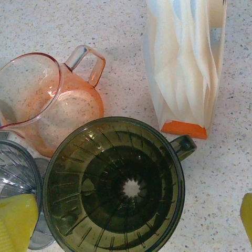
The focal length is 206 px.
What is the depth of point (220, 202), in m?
0.20
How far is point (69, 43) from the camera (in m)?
0.31
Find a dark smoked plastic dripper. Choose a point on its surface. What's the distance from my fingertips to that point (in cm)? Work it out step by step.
Where the fingertips would meet: at (138, 204), depth ≈ 9.3 cm
Dark smoked plastic dripper: at (118, 189), depth ≈ 22.0 cm
Forward = object depth - fingertip depth = 22.0 - 9.3 = 12.7 cm
Right of the fingertips ≈ -1.9 cm
Down from the fingertips ≈ 3.1 cm
Distance = √(forward² + right² + down²) = √(12.7² + (-1.9)² + 3.1²) = 13.2 cm
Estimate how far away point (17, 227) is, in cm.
8.1
